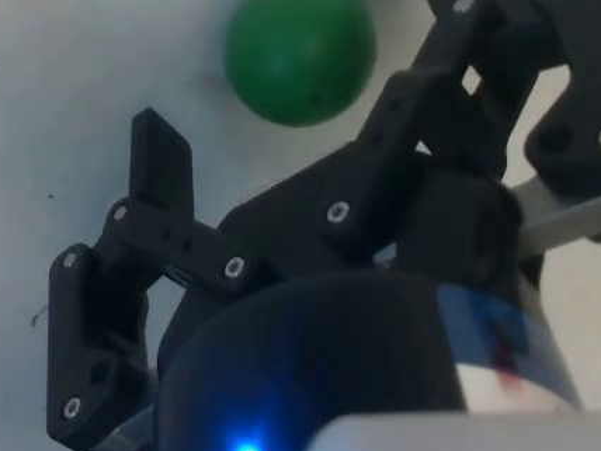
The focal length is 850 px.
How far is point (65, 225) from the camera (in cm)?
32.4
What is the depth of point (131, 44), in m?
0.27
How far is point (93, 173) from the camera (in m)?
0.31
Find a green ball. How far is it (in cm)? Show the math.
Pixel: (301, 35)
Opposite edges: (225, 49), (375, 49)
Span in the image = 375 - 225 = 150 px
Actual span ≈ 4.2 cm
Depth = focal length × actual span / span in the image = 850 × 4.2 / 150 = 23.8 cm
